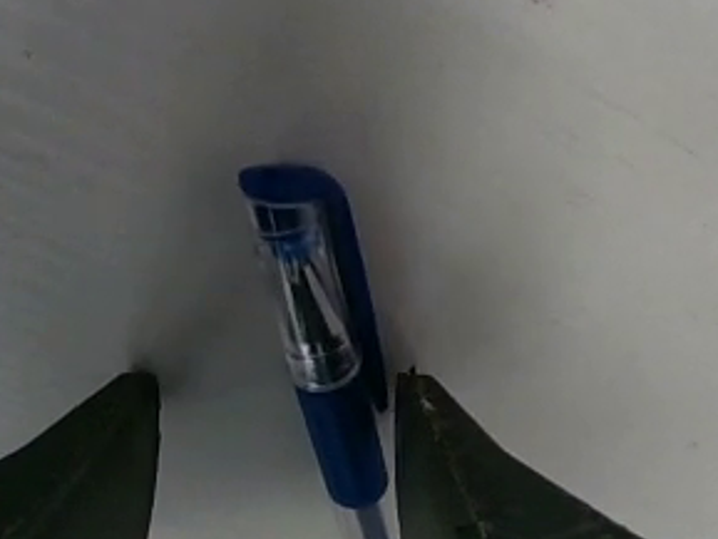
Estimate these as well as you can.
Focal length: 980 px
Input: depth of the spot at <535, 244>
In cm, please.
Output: 13.7 centimetres
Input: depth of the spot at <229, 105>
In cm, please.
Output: 11.7 centimetres
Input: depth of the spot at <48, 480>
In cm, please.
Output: 9.6 centimetres
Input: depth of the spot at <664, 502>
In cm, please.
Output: 18.2 centimetres
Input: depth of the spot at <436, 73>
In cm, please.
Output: 11.7 centimetres
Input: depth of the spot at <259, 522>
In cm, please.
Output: 17.4 centimetres
